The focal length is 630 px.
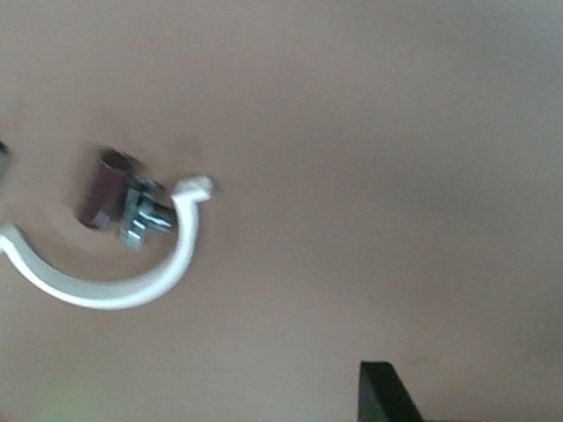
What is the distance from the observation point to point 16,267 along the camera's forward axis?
0.509m

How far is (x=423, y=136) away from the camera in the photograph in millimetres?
494

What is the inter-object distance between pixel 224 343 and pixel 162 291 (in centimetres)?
8.0

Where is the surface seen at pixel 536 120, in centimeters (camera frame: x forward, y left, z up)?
(49.2, -19.2, 7.0)

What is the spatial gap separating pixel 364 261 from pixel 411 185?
80 mm

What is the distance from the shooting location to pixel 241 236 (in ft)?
1.751

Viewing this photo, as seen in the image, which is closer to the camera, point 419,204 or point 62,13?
point 62,13

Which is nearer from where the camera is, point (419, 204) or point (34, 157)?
point (34, 157)

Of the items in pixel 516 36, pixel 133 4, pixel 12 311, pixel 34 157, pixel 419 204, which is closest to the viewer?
pixel 133 4

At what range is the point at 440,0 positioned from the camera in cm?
44.1

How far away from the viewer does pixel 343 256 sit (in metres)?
0.548

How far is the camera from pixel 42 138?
478 millimetres

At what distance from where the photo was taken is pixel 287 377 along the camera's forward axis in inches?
24.28

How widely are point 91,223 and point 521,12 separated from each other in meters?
0.355

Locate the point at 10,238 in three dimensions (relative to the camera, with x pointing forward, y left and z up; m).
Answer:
(0.507, 0.227, -0.023)

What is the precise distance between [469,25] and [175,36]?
0.210 m

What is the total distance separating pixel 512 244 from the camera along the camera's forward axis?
549 millimetres

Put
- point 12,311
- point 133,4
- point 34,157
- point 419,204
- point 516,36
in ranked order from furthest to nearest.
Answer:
1. point 12,311
2. point 419,204
3. point 34,157
4. point 516,36
5. point 133,4

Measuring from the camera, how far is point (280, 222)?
1.731 ft

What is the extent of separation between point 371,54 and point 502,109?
11.0cm

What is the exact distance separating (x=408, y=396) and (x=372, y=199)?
385 mm

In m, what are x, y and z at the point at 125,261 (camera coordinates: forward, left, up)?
(0.542, 0.137, -0.043)

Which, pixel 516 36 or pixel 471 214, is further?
pixel 471 214
